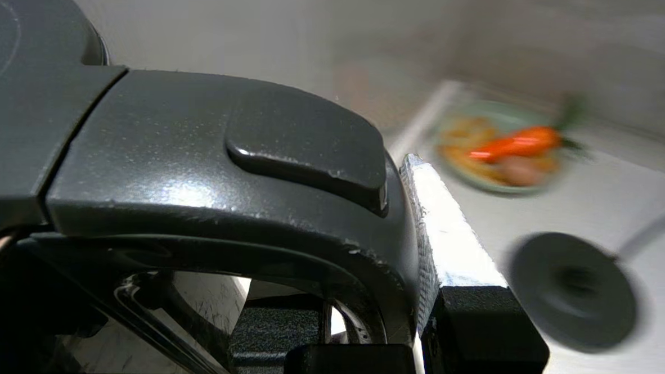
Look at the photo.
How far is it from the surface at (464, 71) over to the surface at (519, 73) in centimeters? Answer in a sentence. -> That's roughly 8.2 cm.
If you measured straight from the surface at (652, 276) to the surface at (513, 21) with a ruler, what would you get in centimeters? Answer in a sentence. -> I get 38.3 cm.
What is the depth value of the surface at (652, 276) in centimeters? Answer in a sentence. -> The depth is 46.0 cm.
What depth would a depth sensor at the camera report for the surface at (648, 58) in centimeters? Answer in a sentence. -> The depth is 46.1 cm.
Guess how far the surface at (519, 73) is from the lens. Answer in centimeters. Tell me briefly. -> 55.2 cm or so.
